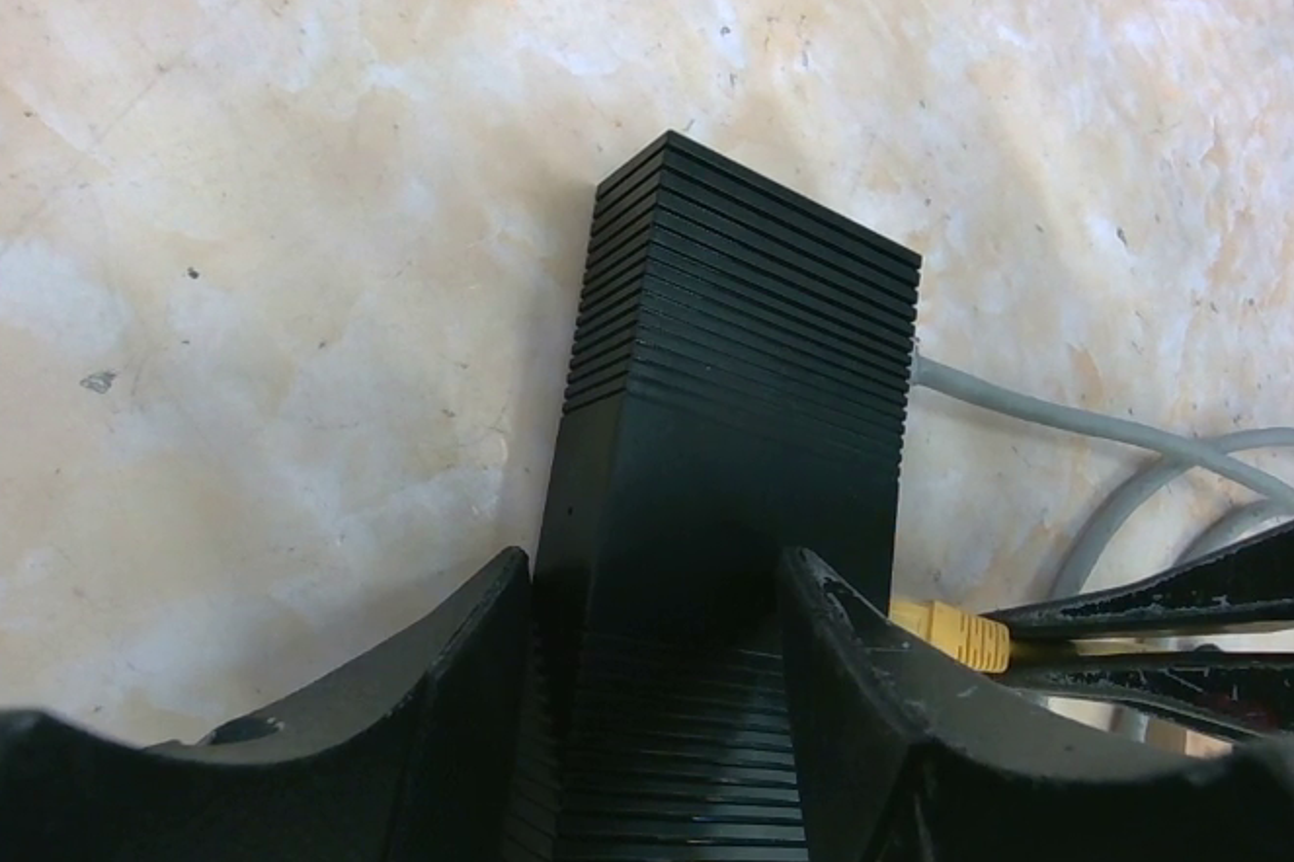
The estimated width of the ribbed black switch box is 3 inches.
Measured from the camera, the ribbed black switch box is 6 inches away.
